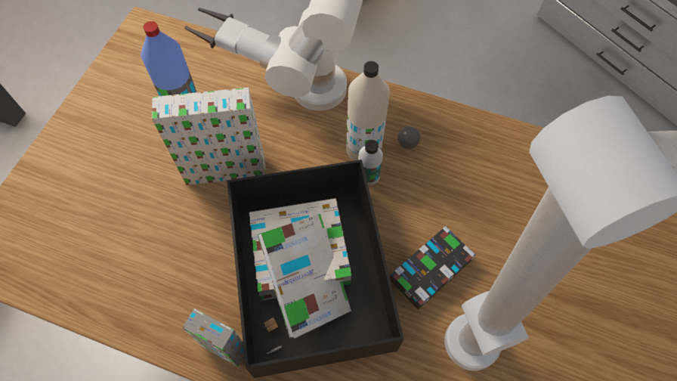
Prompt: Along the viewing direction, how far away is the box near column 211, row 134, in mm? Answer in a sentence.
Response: The distance between the camera and the box near column 211, row 134 comes out to 1132 millimetres.

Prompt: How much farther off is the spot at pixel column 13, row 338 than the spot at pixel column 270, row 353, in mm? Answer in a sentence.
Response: Depth-wise, the spot at pixel column 13, row 338 exceeds the spot at pixel column 270, row 353 by 791 millimetres.

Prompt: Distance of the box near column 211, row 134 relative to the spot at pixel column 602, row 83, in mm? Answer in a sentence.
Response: The vector from the spot at pixel column 602, row 83 to the box near column 211, row 134 has a length of 1996 millimetres.

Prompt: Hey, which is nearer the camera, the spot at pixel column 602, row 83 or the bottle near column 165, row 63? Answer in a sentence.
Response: Comparing the spot at pixel column 602, row 83 with the bottle near column 165, row 63, the nearer to the camera is the bottle near column 165, row 63.

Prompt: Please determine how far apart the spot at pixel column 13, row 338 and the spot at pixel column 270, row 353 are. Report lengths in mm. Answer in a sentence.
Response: The segment joining the spot at pixel column 13, row 338 and the spot at pixel column 270, row 353 has a length of 1295 millimetres.

